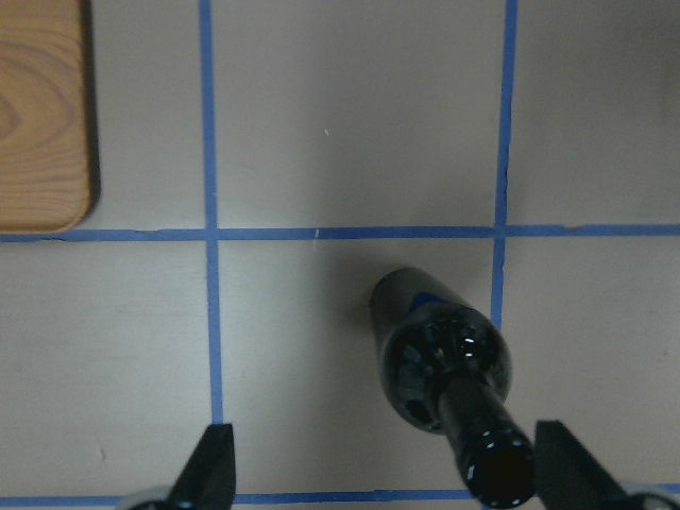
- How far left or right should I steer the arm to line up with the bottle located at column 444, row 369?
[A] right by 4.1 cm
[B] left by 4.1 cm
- [A] right by 4.1 cm
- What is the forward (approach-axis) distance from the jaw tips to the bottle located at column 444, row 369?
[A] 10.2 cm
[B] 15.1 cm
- [A] 10.2 cm
